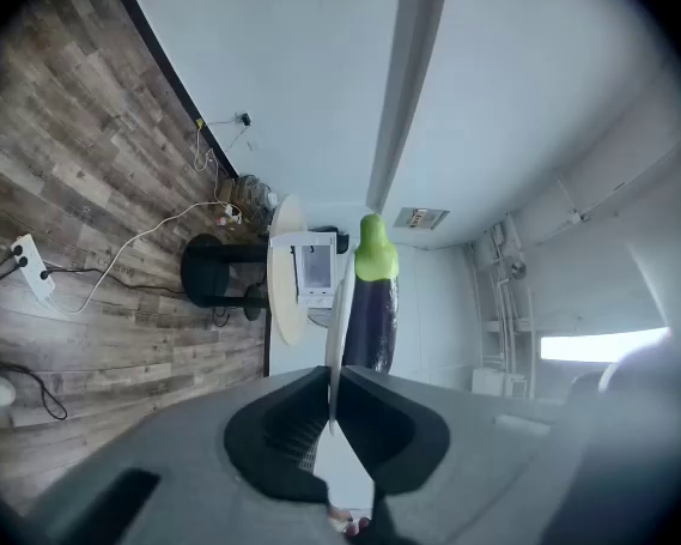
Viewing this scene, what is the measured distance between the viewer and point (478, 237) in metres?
2.317

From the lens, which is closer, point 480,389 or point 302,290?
point 302,290

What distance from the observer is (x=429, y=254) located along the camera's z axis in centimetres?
264.7

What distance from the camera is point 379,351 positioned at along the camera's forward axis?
0.121 m

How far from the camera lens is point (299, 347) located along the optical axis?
7.388 feet

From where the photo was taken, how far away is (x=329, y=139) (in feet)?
3.843

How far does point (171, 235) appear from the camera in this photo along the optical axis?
2.780ft

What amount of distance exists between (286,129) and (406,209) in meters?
1.351

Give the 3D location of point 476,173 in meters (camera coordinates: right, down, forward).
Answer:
(1.147, -0.838, 1.220)

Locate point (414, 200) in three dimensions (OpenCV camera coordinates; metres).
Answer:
(0.732, -0.709, 1.663)

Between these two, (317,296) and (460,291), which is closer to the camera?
(317,296)

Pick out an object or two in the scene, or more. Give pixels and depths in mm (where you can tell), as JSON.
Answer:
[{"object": "plate", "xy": [333, 335]}, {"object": "eggplant", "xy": [369, 304], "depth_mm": 119}]

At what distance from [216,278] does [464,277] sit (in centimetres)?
322.5

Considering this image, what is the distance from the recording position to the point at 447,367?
7.331 feet

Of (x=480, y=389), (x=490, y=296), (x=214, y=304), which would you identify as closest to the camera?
(x=214, y=304)

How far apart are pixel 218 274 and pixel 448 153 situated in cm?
202.4

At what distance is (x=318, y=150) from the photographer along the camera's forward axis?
1.262 m

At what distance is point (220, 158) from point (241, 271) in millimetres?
1076
